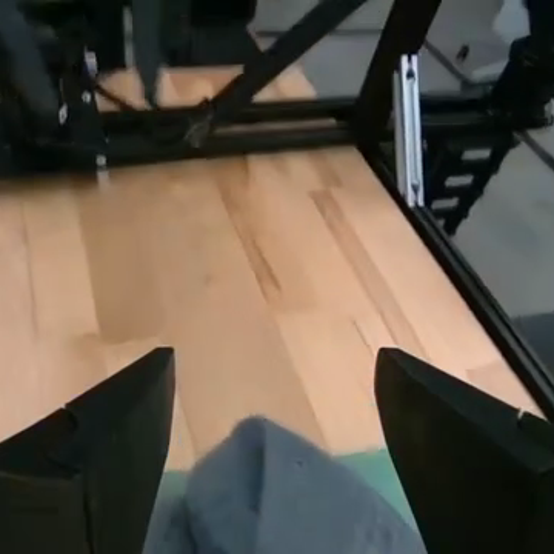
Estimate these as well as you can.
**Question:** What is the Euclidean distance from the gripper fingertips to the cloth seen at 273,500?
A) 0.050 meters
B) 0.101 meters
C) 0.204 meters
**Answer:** B) 0.101 meters

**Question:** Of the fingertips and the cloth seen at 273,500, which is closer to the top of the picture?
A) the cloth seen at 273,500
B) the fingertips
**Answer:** B) the fingertips

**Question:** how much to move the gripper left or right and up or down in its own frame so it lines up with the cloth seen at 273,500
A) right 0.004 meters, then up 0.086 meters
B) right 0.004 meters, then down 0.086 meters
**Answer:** B) right 0.004 meters, then down 0.086 meters

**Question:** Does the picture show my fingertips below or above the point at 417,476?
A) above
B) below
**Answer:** A) above

